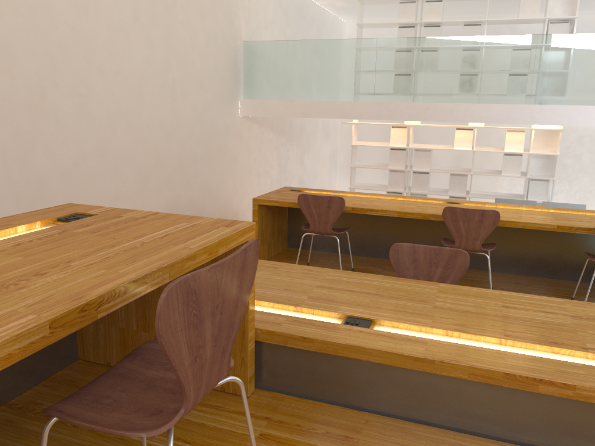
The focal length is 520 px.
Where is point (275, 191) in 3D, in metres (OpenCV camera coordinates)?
(-0.20, -0.28, 4.69)

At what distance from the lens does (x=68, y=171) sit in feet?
14.0

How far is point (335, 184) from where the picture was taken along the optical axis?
12.1 m

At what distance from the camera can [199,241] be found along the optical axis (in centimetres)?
142

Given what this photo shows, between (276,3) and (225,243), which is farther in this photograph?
(276,3)

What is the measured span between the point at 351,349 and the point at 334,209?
2.39 meters

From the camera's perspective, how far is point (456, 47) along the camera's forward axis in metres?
6.08

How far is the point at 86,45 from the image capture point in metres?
4.30

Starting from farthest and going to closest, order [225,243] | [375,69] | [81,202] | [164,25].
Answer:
[375,69], [164,25], [81,202], [225,243]

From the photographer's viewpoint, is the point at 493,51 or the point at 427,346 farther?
the point at 493,51

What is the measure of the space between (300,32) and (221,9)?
2891 millimetres

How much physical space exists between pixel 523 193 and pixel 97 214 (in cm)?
686

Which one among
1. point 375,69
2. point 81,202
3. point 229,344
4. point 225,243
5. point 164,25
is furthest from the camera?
point 375,69

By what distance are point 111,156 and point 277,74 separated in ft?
9.66

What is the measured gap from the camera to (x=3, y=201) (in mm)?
3700

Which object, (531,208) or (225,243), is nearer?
(225,243)

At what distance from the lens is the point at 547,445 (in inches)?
60.2

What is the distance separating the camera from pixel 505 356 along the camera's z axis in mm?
1610

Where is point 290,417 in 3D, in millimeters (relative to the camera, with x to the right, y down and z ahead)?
(-22, 627, 1658)

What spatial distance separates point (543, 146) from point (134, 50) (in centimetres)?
555

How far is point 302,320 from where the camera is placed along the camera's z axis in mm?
1847

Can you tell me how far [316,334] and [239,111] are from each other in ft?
18.8

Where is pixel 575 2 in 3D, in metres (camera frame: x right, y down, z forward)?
(3.60, -2.86, 6.67)
